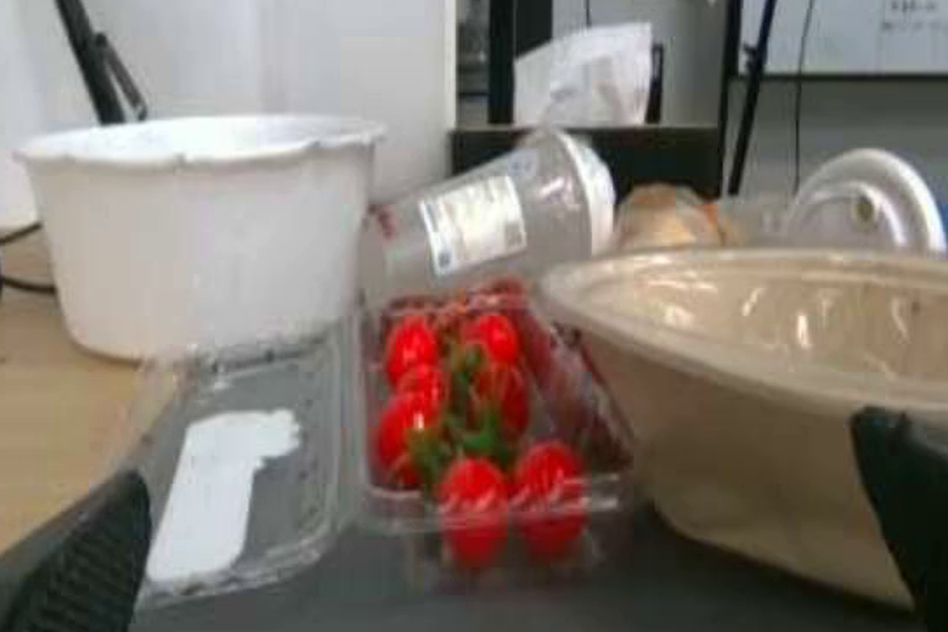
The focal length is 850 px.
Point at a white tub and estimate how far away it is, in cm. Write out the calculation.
Position in the image: (199, 234)
Edges: (51, 253), (361, 214)
Size in the image = √((361 − 51)² + (253 − 214)²) = 312 px
Real size ≈ 17.3 cm
Distance from the camera = focal length × real size / size in the image = 850 × 17.3 / 312 = 47.1 cm
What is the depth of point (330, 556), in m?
0.291
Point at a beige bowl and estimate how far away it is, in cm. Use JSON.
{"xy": [741, 357], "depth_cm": 23.3}
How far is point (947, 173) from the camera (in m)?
2.866
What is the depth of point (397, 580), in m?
0.277
